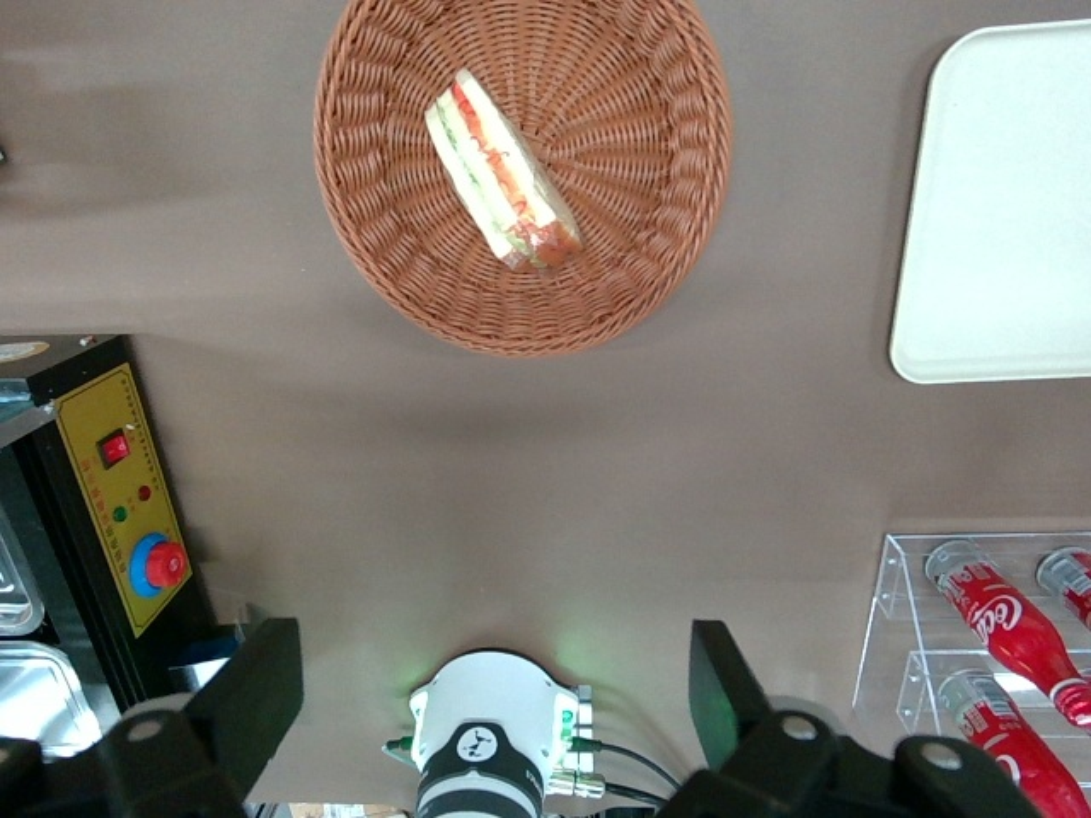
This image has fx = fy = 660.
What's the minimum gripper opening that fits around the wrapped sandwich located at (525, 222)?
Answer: Approximately 5.3 centimeters.
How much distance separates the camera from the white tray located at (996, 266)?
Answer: The camera is 53.0 centimeters from the white tray located at (996, 266).
